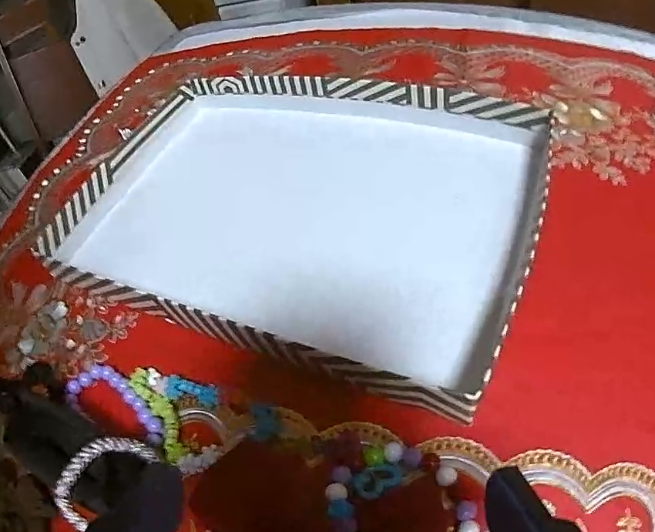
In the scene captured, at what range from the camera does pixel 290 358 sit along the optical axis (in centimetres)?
23.8

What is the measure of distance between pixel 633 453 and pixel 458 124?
10.21 inches

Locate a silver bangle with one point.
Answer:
(95,461)

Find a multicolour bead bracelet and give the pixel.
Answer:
(396, 520)

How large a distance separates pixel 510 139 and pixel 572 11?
25.90 inches

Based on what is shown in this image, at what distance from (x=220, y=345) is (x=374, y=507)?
0.13 metres

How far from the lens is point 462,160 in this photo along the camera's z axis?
12.85 inches

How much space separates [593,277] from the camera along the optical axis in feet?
0.82

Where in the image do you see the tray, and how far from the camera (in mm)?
[312, 229], 308 mm

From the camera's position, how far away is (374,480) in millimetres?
199

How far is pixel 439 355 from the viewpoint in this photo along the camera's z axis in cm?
23.4

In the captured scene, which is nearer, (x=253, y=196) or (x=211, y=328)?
(x=211, y=328)

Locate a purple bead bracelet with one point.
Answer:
(112, 384)

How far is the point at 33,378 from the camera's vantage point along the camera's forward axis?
266 mm

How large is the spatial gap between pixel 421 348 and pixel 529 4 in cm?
83.3

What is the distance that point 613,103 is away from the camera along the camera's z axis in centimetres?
35.7

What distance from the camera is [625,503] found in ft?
0.55

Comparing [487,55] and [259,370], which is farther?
[487,55]

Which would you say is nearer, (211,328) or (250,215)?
(211,328)

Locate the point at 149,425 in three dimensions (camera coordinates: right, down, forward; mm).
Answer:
(-98, 85, 235)

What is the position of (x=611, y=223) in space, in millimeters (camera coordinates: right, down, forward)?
(187, -35, 272)
